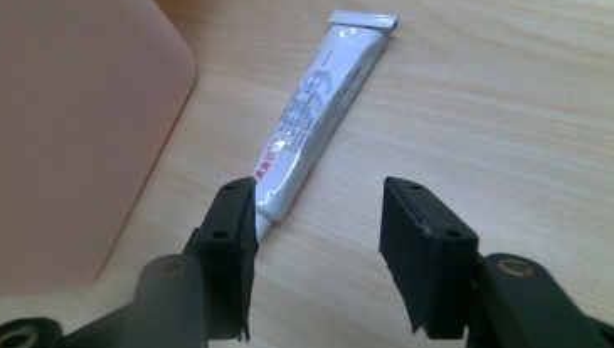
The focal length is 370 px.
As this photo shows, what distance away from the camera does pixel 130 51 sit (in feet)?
0.508

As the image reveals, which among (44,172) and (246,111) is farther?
(246,111)

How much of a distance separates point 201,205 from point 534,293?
152 mm

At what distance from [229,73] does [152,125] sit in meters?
0.051

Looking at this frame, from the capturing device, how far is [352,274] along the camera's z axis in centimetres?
16.2

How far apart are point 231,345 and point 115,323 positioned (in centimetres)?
11.1

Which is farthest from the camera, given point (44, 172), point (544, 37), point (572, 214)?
point (544, 37)

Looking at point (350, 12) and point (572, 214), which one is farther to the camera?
point (350, 12)

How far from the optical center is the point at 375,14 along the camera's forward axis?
7.08 inches

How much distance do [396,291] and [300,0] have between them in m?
0.159

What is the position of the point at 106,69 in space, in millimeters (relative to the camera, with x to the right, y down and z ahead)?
(-82, -43, 147)

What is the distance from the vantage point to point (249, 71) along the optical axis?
19.9 cm

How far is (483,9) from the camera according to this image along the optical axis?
0.183 metres

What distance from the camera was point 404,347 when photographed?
0.151 metres

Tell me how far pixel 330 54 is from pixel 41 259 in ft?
0.513

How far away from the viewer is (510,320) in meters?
0.058

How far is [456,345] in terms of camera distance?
14.8 cm

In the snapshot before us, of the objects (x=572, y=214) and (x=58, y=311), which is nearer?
(x=572, y=214)

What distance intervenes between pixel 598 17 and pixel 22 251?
0.861 feet

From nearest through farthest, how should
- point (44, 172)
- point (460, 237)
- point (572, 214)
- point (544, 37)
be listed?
point (460, 237) < point (44, 172) < point (572, 214) < point (544, 37)

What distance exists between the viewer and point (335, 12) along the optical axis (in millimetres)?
189

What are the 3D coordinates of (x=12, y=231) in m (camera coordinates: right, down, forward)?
(-0.108, 0.021, 0.127)

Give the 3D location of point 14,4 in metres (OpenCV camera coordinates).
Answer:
(-0.090, -0.053, 0.109)
